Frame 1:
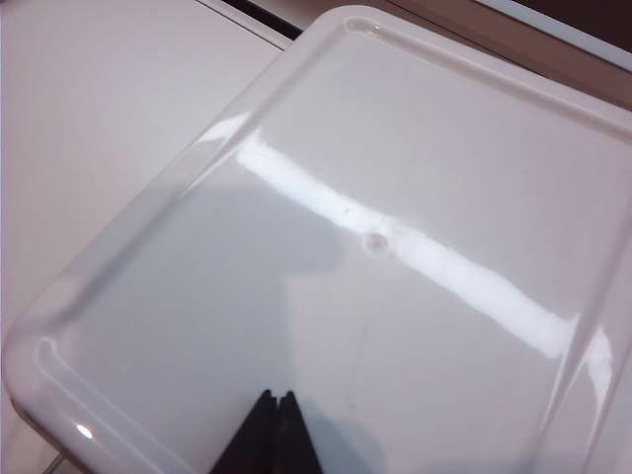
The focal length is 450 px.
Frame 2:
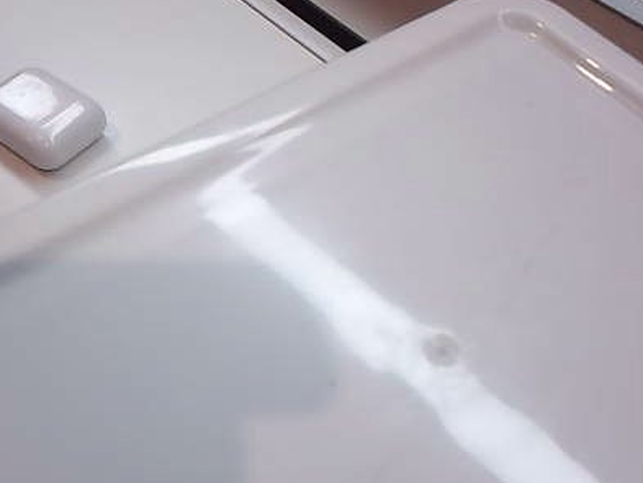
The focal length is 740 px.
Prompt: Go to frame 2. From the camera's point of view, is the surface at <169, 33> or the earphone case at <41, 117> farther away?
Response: the surface at <169, 33>

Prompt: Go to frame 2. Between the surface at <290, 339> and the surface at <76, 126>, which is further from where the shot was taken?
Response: the surface at <76, 126>

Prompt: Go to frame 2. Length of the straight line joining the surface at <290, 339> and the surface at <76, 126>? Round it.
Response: 26 cm

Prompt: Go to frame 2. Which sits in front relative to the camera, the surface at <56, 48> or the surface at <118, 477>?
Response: the surface at <118, 477>

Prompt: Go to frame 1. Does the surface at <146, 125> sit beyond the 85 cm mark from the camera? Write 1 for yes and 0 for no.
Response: 0

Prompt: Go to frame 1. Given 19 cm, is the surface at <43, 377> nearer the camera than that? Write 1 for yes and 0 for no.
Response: 1

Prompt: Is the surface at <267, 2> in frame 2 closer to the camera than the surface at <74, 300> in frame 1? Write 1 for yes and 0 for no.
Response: 0

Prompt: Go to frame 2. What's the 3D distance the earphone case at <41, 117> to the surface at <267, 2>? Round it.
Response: 16 cm

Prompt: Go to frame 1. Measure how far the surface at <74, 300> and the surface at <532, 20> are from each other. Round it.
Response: 41 cm

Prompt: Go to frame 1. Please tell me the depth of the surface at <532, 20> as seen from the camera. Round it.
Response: 38 cm

